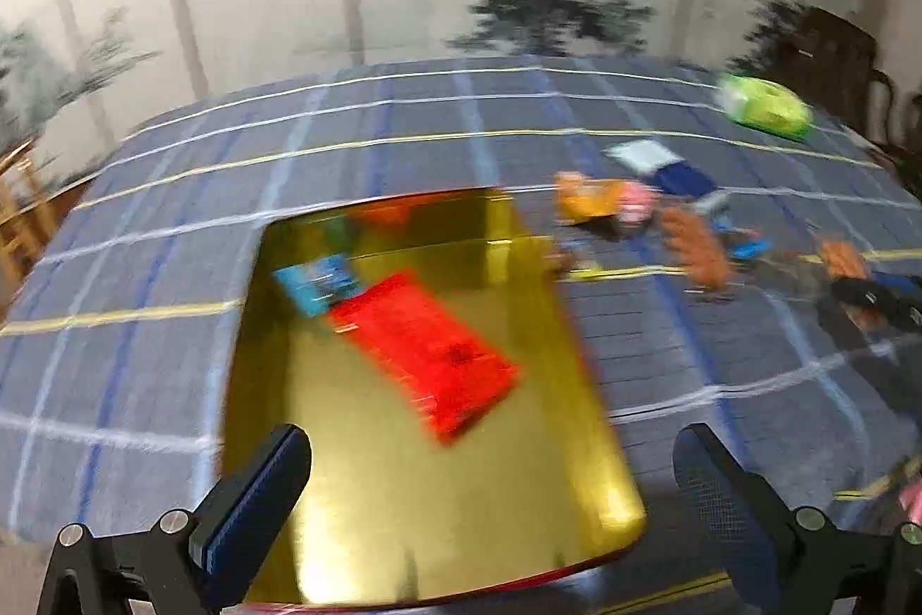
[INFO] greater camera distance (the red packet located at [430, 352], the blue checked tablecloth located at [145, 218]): blue checked tablecloth
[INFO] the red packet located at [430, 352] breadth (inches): 2.1
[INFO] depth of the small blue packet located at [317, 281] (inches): 10.5
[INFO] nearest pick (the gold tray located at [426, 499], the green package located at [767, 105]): gold tray
